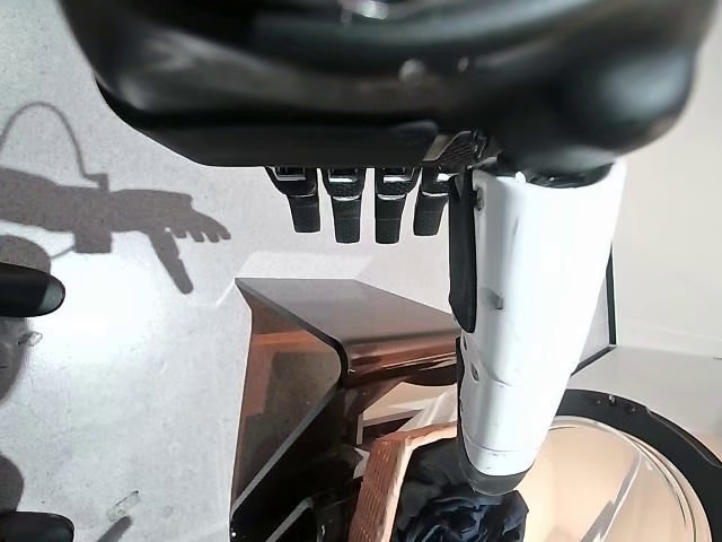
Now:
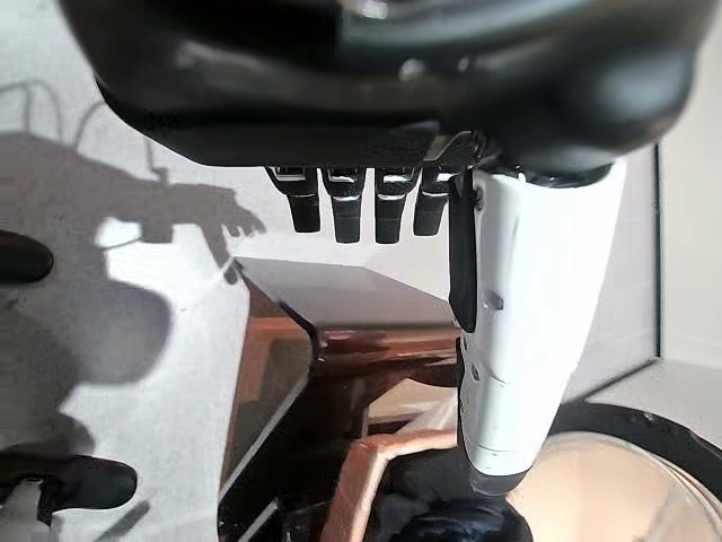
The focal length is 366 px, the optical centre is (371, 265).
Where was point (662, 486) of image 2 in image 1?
[626, 456]
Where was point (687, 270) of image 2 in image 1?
[633, 265]
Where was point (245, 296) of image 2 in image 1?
[247, 314]
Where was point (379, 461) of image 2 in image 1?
[407, 452]
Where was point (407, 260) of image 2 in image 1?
[392, 271]
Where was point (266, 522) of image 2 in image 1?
[296, 521]
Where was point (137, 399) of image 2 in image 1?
[151, 421]
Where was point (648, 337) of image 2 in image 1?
[604, 326]
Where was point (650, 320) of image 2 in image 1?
[604, 311]
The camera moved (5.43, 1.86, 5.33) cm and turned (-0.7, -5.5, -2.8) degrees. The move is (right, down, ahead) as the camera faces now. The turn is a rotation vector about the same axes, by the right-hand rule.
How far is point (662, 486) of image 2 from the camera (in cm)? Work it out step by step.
Same point in image 1: (626, 456)
Lens distortion: small
Without the rotation = (626, 456) rotated by (0.7, 5.5, 2.8) degrees = (669, 478)
Disparity in y = 478 - 486 = -8 px, too small to triangulate
Estimated depth ≈ 50.1 cm
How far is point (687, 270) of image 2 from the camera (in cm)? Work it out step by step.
Same point in image 1: (633, 265)
Lens distortion: small
Without the rotation = (633, 265) rotated by (0.7, 5.5, 2.8) degrees = (690, 275)
Disparity in y = 275 - 270 = 5 px, too small to triangulate
Estimated depth ≈ 126.2 cm
